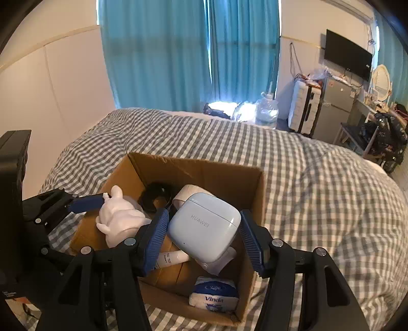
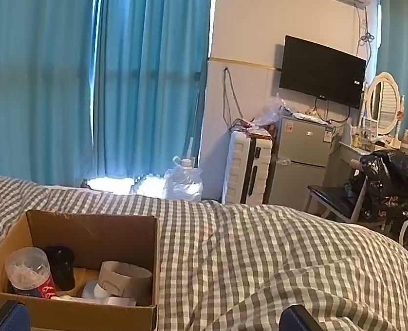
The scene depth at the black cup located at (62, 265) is 40 centimeters.
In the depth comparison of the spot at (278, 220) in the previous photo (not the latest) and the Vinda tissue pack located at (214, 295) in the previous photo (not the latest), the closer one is the Vinda tissue pack located at (214, 295) in the previous photo (not the latest).
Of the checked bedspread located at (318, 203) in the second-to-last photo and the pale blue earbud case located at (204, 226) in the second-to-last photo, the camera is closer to the pale blue earbud case.
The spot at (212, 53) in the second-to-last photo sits 171 centimeters from the camera.
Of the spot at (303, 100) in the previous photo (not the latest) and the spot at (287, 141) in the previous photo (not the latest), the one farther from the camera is the spot at (303, 100) in the previous photo (not the latest).
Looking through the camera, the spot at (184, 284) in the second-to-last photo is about 19 centimeters away.
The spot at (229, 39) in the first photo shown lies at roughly 153 centimeters from the camera.
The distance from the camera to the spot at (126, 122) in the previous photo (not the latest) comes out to 53 centimeters.
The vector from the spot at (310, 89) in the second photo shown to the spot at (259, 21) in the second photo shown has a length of 69 centimeters.
